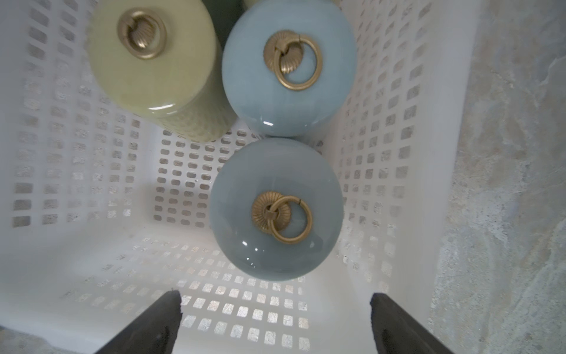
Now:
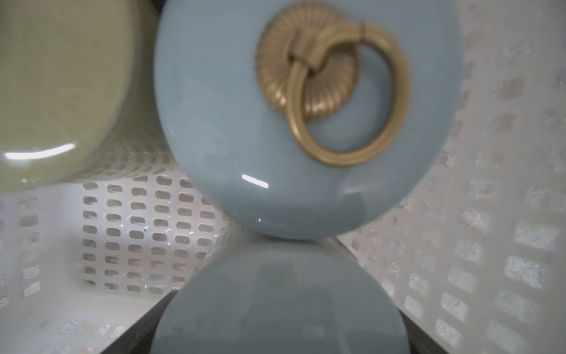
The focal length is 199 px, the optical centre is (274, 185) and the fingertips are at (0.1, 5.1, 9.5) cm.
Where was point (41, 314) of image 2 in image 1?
[130, 230]
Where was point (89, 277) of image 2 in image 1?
[158, 213]
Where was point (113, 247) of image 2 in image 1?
[175, 193]
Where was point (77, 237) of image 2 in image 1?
[153, 185]
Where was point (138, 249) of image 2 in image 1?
[190, 194]
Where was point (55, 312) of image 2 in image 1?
[136, 231]
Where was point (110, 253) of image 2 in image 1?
[173, 197]
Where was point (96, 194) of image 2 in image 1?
[168, 157]
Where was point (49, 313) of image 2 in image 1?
[133, 230]
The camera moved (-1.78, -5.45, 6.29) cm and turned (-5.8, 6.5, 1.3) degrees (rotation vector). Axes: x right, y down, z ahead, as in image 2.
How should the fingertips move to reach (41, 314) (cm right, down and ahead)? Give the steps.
Match in image 1: (130, 230)
Lens distortion: small
Without the rotation = (130, 230) rotated by (5.8, -6.5, -1.3) degrees = (97, 216)
Shift in y = 216 - 314 = -98 px
Pixels from centre = 216 - 185 = 31 px
Depth = (focal length * move down - pixels from centre * move ahead) / shift = (199 * (-5.45) - 31 * 6.29) / (-98) = (-1084.55 - 194.99) / (-98) = -1279.54 / (-98) = 13.1 cm
Right of the camera: about -15.5 cm
Down from the camera: about 7.9 cm
From the fingertips = (right, down, depth) - fingertips = (-15.5, 7.9, 13.1) - (0.1, 5.1, 9.5) = (-15.6, 2.8, 3.6) cm
Is that point where the fingertips would close? no
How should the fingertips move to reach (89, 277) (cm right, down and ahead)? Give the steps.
Match in image 1: (158, 213)
Lens distortion: small
Without the rotation = (158, 213) rotated by (5.8, -6.5, -1.3) degrees = (127, 197)
Shift in y = 197 - 277 = -80 px
Pixels from centre = 197 - 185 = 12 px
Depth = (focal length * move down - pixels from centre * move ahead) / shift = (199 * (-5.45) - 12 * 6.29) / (-80) = (-1084.55 - 75.48) / (-80) = -1160.03 / (-80) = 14.5 cm
Right of the camera: about -13.5 cm
Down from the camera: about 6.2 cm
From the fingertips = (right, down, depth) - fingertips = (-13.5, 6.2, 14.5) - (0.1, 5.1, 9.5) = (-13.6, 1.1, 5.0) cm
Is that point where the fingertips would close? no
